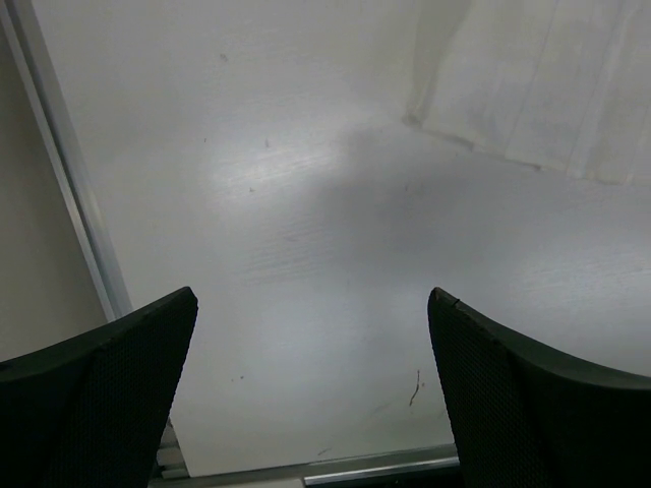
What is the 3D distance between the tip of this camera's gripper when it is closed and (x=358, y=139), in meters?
0.231

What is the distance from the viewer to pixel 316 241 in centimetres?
37.2

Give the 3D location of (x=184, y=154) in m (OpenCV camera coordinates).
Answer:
(-0.128, -0.086, 0.363)

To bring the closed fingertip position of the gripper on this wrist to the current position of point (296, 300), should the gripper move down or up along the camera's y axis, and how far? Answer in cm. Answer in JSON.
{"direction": "down", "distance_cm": 3.4}

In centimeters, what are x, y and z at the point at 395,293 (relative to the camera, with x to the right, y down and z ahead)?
(6.6, 4.3, 37.7)

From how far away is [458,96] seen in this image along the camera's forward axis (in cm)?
33.4

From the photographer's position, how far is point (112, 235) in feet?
1.266

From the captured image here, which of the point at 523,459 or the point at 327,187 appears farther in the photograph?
the point at 327,187

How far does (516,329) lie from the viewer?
14.83 inches

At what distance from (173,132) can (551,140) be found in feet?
1.083

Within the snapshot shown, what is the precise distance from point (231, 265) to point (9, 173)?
22.1 cm

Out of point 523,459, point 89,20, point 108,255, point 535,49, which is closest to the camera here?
point 523,459

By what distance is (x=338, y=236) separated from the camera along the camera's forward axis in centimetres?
36.9

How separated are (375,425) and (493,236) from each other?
224 mm

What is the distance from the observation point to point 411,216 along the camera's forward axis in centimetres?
36.0

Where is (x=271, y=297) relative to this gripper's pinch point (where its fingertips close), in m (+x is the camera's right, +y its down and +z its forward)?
(-0.047, 0.031, 0.238)

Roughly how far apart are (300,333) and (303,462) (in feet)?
0.491

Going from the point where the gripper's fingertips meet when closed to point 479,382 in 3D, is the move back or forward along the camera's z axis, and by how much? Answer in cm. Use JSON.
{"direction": "back", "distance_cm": 5.2}

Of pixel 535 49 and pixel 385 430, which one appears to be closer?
pixel 535 49

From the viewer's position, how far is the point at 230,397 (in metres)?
0.416

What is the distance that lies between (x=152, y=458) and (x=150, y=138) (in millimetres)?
317

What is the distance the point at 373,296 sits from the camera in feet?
1.245

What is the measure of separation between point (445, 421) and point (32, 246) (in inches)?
17.36

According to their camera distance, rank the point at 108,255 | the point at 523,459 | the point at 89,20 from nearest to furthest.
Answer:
1. the point at 523,459
2. the point at 89,20
3. the point at 108,255

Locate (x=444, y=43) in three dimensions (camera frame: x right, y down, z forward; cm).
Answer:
(9.8, -16.9, 32.6)

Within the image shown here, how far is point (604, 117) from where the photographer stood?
327mm

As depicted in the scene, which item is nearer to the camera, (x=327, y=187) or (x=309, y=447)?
(x=327, y=187)
